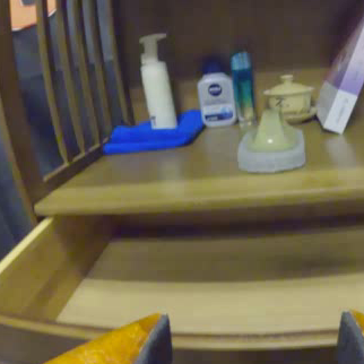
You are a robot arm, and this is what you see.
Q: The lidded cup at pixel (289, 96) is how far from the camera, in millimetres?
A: 546 millimetres.
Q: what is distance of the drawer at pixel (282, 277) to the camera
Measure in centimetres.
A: 37.4 centimetres.
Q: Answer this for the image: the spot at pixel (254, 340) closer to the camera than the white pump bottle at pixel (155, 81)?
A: Yep.
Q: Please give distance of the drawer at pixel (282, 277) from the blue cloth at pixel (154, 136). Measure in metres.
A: 0.312 metres.
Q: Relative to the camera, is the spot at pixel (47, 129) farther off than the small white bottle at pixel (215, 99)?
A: Yep.
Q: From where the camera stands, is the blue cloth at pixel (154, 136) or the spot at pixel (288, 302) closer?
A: The spot at pixel (288, 302).
